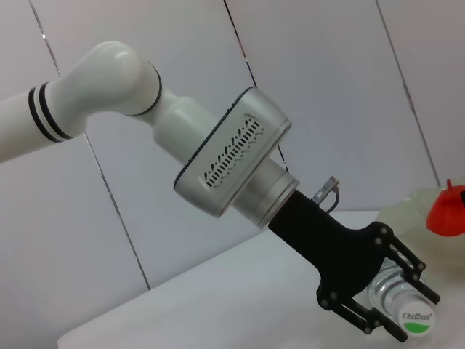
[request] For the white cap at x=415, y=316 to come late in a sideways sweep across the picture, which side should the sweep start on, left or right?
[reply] left
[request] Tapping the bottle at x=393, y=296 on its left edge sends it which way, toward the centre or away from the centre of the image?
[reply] away from the centre
